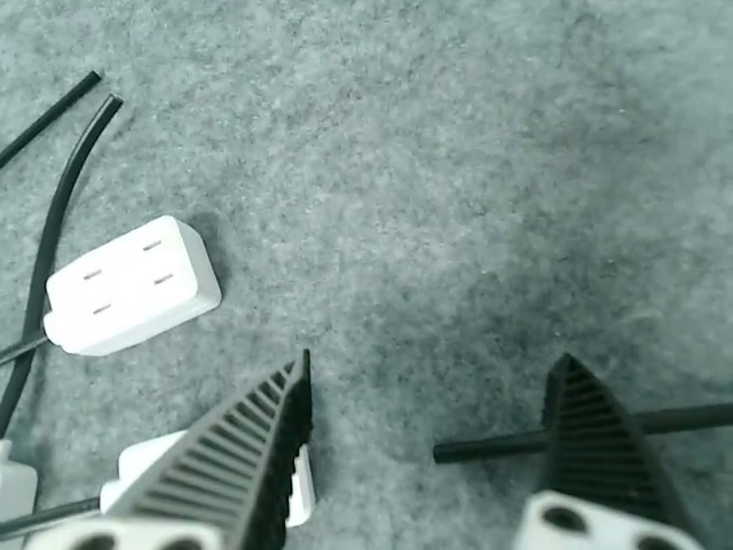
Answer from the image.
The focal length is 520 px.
Which of the point at (699,147) and the point at (317,124) is at the front, depth-wise? Answer: Depth-wise, of the point at (699,147) and the point at (317,124), the nearer is the point at (699,147).
Checking: how far is the point at (104,297) from my camera right now? [centimeters] Answer: The camera's distance to the point at (104,297) comes out to 16 centimeters.
What depth does the camera see the point at (600,157) at? [centimeters] Answer: The point at (600,157) sits 16 centimeters from the camera.
Estimate the camera's range to the point at (622,345). [centimeters] Answer: The distance from the camera to the point at (622,345) is 14 centimeters.
What's the camera depth reading for the point at (648,125)? [centimeters] Answer: The camera is separated from the point at (648,125) by 16 centimeters.
Tell me how far into the scene the point at (490,69) sits, measured from the camera. [centimeters] Answer: The distance between the lens and the point at (490,69) is 17 centimeters.
